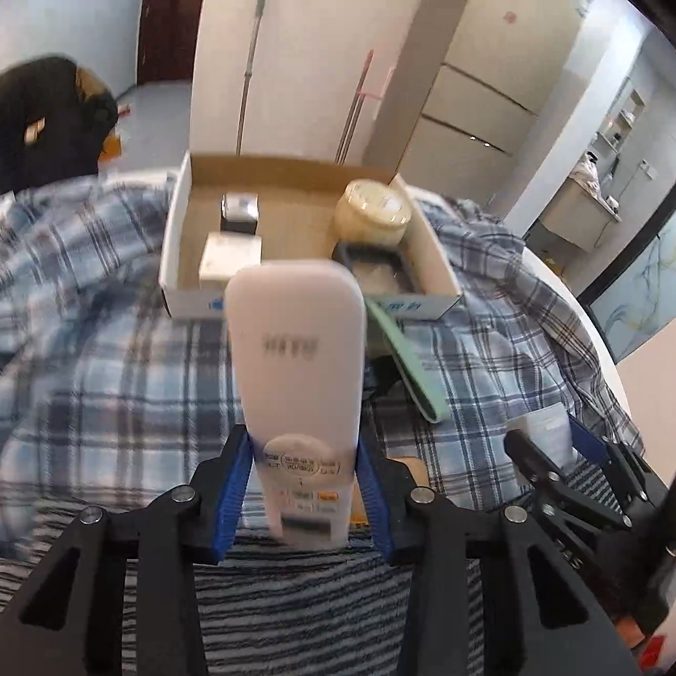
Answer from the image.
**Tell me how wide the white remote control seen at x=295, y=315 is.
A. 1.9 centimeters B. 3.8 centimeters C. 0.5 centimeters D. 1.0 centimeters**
B.

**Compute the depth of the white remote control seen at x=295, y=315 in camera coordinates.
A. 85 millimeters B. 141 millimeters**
A.

